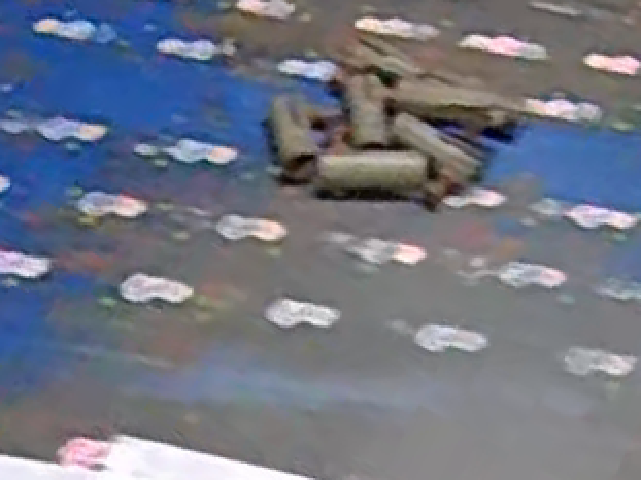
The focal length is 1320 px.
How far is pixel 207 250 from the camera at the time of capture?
0.696 m

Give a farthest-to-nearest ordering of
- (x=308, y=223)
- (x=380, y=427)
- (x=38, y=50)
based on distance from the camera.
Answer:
(x=38, y=50)
(x=308, y=223)
(x=380, y=427)

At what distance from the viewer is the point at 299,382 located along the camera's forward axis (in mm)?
647

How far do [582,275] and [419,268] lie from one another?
3.45 inches

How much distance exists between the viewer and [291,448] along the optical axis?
2.047 ft

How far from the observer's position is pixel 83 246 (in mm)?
702

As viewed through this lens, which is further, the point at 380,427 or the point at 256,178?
the point at 256,178

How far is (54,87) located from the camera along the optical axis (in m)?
0.776

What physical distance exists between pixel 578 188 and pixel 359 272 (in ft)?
0.460

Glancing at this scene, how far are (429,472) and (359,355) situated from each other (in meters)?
0.071

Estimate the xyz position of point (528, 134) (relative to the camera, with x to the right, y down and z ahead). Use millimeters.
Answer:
(120, -61, 757)

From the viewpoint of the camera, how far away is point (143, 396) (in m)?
0.635

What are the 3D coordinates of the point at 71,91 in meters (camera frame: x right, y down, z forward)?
(-0.145, -0.086, 0.774)

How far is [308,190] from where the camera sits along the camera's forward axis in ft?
2.392

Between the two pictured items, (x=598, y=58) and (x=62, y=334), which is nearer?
(x=62, y=334)

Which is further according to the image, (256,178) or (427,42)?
(427,42)

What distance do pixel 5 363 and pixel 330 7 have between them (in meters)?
0.322

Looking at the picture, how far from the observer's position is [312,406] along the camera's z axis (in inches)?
25.18

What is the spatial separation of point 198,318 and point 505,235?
0.568 ft

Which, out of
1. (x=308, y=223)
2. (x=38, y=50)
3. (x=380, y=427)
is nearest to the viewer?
(x=380, y=427)

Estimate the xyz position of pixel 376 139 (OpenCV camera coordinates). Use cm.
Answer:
(3.2, -5.7, 74.5)

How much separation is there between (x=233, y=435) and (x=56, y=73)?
275 mm

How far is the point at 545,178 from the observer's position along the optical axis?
0.739m
